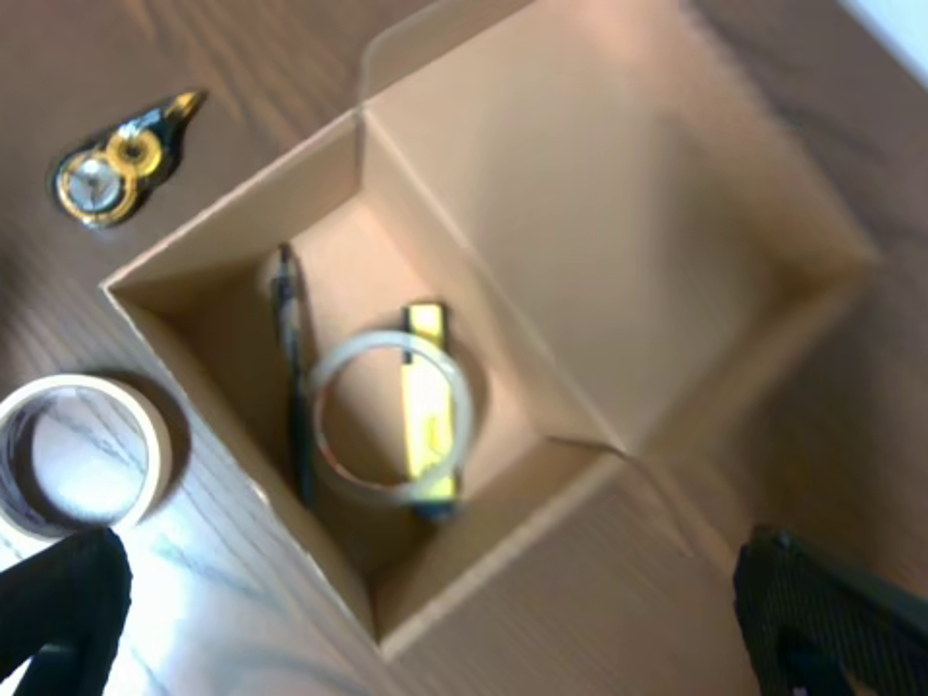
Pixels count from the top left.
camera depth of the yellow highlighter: 35 cm.
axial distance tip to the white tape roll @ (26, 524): 18 cm.
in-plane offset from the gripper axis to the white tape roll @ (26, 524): Left: 21 cm; down: 15 cm.
